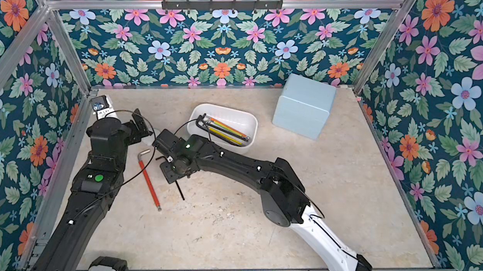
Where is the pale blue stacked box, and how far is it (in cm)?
(305, 106), 94.9 cm
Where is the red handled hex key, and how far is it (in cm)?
(140, 163), 99.4 cm
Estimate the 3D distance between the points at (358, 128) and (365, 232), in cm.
40.6
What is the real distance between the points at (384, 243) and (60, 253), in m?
0.858
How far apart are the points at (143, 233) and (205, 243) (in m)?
0.187
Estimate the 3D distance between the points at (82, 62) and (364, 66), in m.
1.159
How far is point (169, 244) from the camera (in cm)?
83.1
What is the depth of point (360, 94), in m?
1.245
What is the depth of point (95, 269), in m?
0.635
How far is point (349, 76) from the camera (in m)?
1.232
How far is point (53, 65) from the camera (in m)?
1.041
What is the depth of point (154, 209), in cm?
90.4
